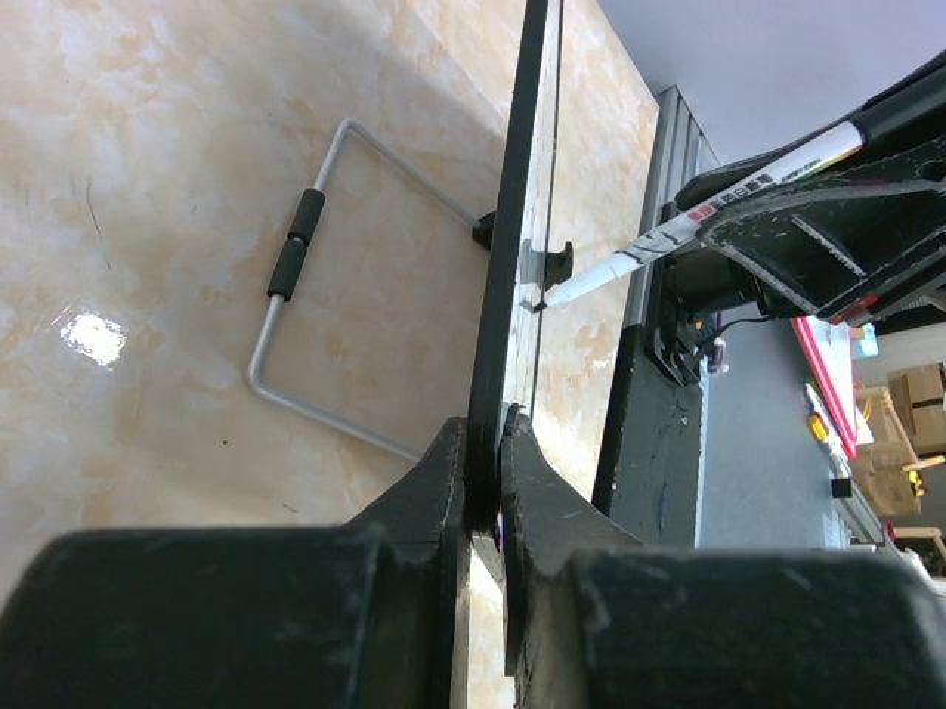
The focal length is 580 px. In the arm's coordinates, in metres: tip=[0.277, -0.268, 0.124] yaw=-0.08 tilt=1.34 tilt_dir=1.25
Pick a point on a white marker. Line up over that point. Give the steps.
White marker: at (843, 141)
Going straight down, the gripper lands at: (282, 478)
Error right in the image ≈ 0.095 m
Error up in the image ≈ 0.104 m
Image right, in the arm's axes = (cos(yaw), sin(yaw)) = (cos(-0.08), sin(-0.08)) = (0.997, -0.080)
Image up, in the arm's axes = (-sin(yaw), cos(yaw)) = (0.080, 0.997)
Move = error right * image right + error up * image up = 0.095 * (0.997, -0.080) + 0.104 * (0.080, 0.997) = (0.103, 0.096) m
New position = tip + move = (0.277, -0.268) + (0.103, 0.096) = (0.380, -0.172) m
Length of the move = sqrt(0.103^2 + 0.096^2) = 0.141 m
Lined up before the move (within 0.02 m)? 0.141 >= 0.02, so no
